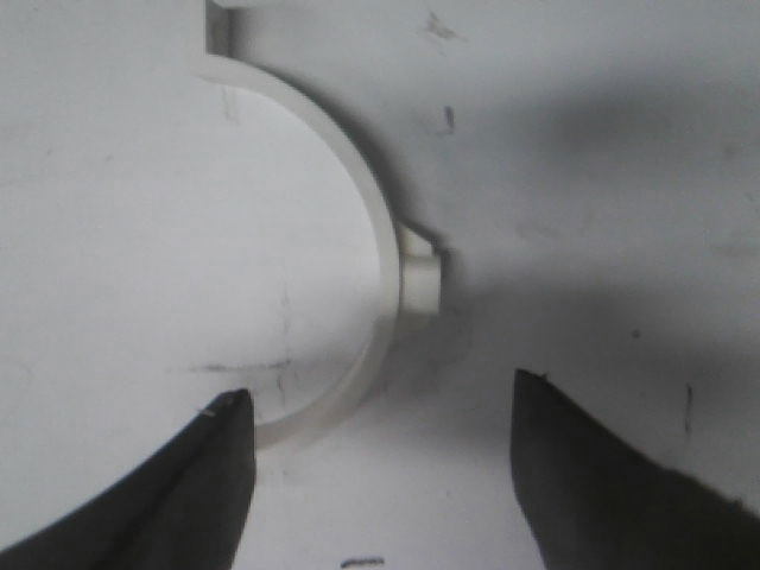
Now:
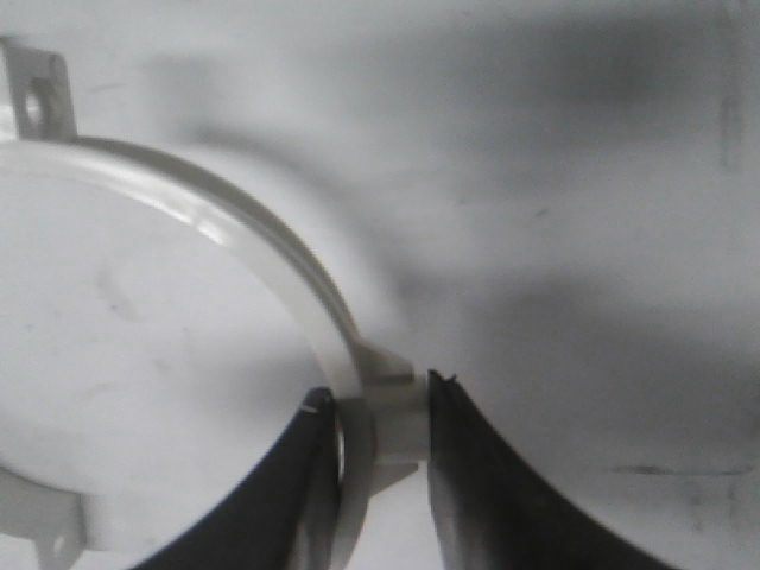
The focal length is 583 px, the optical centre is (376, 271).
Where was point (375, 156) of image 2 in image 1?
out of view
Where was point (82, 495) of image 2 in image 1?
out of view
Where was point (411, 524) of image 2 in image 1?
[43, 430]
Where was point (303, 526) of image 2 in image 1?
on the gripper
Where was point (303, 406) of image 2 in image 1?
on the gripper
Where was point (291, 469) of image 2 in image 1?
on the gripper
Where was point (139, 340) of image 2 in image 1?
out of view
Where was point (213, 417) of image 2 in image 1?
out of view
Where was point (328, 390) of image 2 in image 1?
on the gripper
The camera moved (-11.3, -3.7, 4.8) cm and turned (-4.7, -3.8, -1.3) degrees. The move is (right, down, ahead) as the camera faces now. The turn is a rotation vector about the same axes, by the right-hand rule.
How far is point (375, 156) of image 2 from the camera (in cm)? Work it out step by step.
Match in image 1: out of view, so can't triangulate
Estimated depth ≈ 14.5 cm
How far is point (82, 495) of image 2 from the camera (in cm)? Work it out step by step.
Match in image 1: out of view, so can't triangulate
Estimated depth ≈ 18.0 cm
